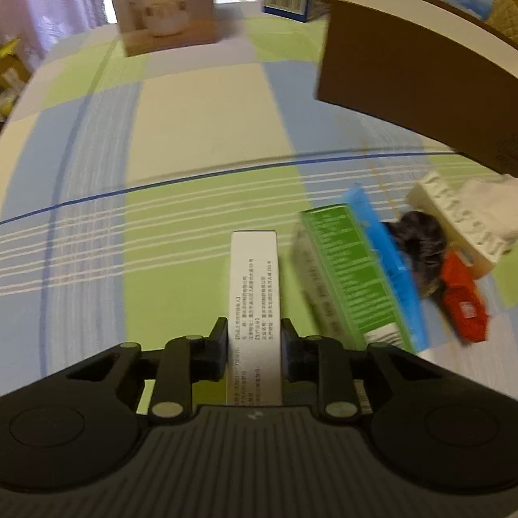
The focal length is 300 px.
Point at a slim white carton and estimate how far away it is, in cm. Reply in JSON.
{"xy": [254, 279], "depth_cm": 14.2}
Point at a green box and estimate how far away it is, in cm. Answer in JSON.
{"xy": [343, 275], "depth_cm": 13.9}
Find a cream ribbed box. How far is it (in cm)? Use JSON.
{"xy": [458, 223], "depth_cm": 17.3}
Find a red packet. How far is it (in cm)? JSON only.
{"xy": [464, 303], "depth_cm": 16.1}
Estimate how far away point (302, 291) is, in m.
0.194
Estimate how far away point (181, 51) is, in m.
0.327
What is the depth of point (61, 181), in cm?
23.2
